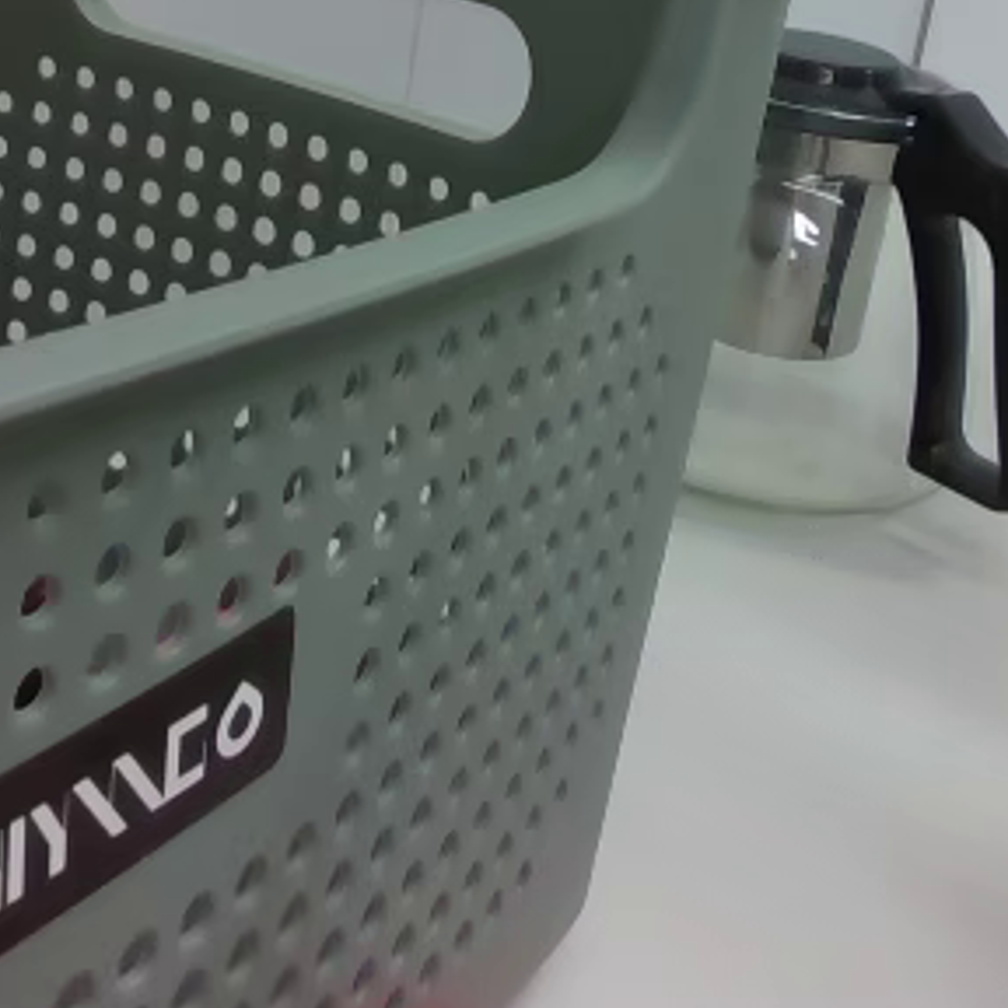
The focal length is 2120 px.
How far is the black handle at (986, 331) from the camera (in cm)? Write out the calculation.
Actual size ≈ 10.8 cm
Edge pixels: (975, 100), (995, 509)
Size in the image = √((995 − 975)² + (509 − 100)²) = 409 px
Depth = focal length × actual size ÷ size in the image = 2120 × 10.8 ÷ 409 = 56.0 cm
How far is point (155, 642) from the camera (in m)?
0.228
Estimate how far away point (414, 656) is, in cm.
28.1
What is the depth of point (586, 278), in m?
0.294
